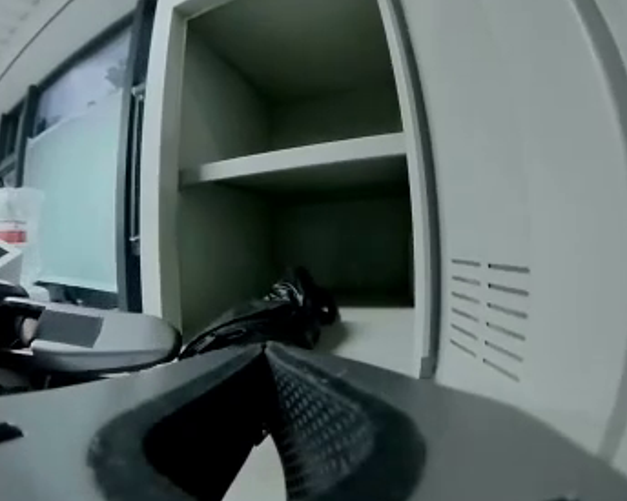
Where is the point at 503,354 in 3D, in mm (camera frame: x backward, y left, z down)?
(-131, -99, 56)

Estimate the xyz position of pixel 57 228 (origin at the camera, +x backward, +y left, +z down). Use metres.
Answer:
(-1.368, 1.686, -0.082)

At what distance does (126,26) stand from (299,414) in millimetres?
2191

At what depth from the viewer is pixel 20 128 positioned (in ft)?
4.888

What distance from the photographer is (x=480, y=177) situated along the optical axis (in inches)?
5.69

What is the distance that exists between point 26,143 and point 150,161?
279.7 centimetres

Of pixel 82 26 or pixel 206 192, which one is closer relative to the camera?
pixel 206 192

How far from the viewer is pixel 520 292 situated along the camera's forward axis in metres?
0.121

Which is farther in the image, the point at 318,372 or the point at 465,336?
the point at 465,336

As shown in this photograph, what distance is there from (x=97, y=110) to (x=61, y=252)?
3.166 feet

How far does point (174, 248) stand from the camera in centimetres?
27.1

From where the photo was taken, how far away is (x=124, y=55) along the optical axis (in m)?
1.167

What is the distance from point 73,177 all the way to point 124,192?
67.8cm

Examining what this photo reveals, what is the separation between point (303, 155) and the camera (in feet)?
0.867

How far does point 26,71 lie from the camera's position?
1293 mm

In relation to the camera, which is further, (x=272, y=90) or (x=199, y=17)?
(x=272, y=90)

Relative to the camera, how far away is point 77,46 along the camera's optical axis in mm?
1272
